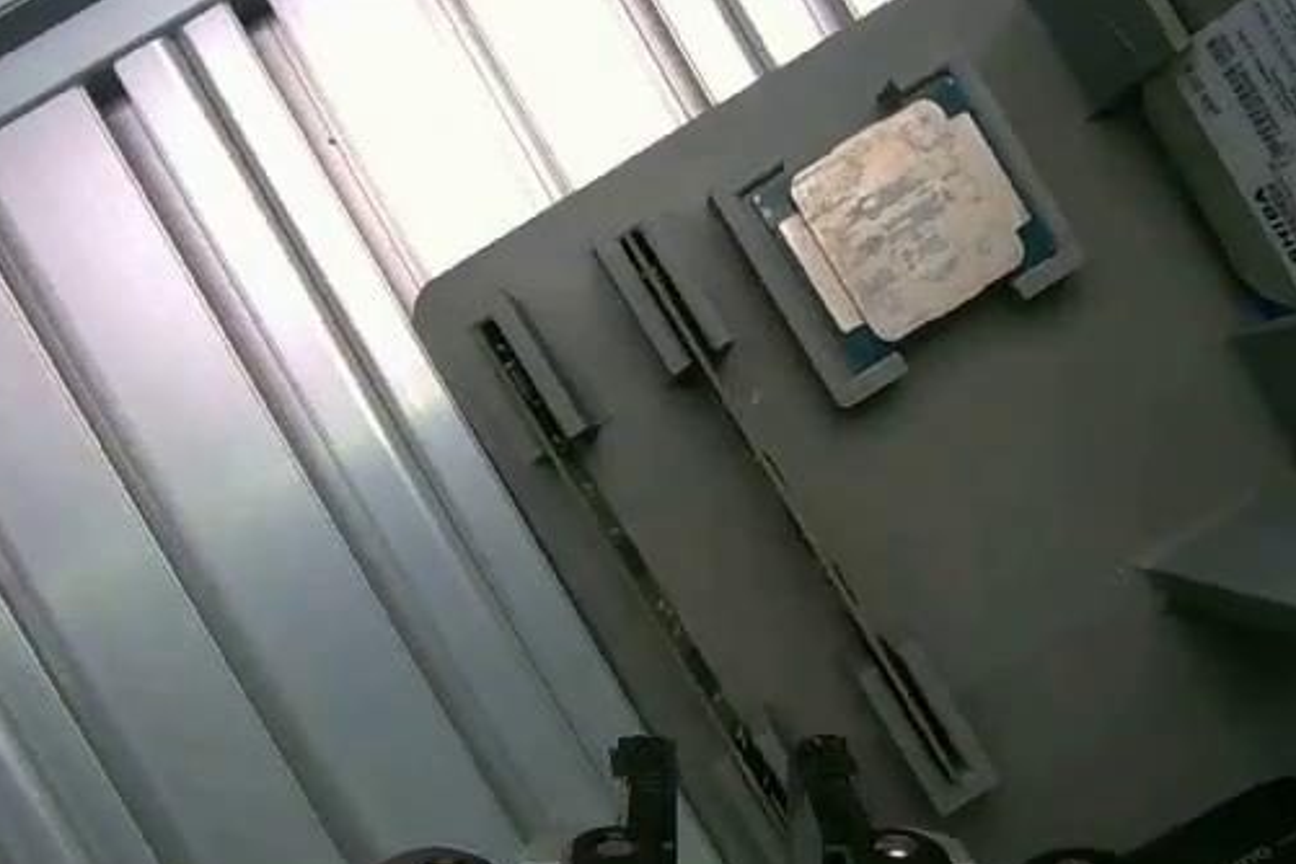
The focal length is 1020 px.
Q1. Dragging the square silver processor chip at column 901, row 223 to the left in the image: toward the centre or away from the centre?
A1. Toward the centre

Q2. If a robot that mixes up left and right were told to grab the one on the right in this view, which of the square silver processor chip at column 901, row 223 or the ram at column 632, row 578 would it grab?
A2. The ram

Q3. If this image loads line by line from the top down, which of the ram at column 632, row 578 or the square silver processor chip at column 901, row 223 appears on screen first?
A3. The square silver processor chip

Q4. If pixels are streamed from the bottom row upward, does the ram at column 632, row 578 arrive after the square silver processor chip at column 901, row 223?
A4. No

